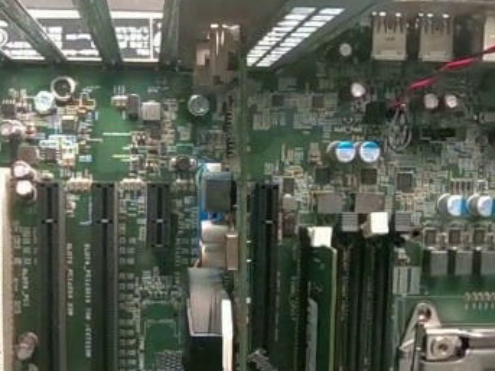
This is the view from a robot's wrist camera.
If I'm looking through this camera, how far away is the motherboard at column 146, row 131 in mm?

Roughly 216 millimeters

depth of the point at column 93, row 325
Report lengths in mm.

Roughly 213 millimeters

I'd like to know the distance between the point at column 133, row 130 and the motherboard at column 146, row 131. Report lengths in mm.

Roughly 5 millimeters

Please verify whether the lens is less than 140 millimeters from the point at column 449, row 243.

No

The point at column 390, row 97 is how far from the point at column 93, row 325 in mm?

Roughly 145 millimeters

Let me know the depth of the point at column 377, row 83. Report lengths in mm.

Roughly 225 millimeters

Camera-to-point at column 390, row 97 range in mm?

Roughly 228 millimeters

